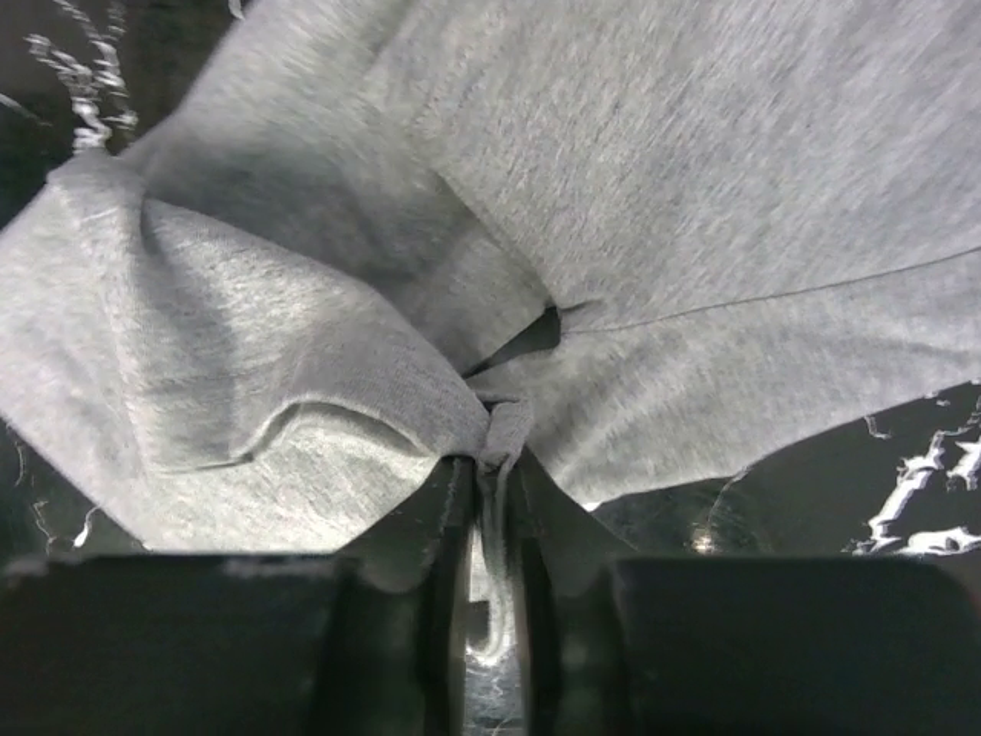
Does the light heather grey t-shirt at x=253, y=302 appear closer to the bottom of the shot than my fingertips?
No.
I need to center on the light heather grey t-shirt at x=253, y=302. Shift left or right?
Left.
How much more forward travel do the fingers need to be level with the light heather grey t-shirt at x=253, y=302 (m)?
0.041m.
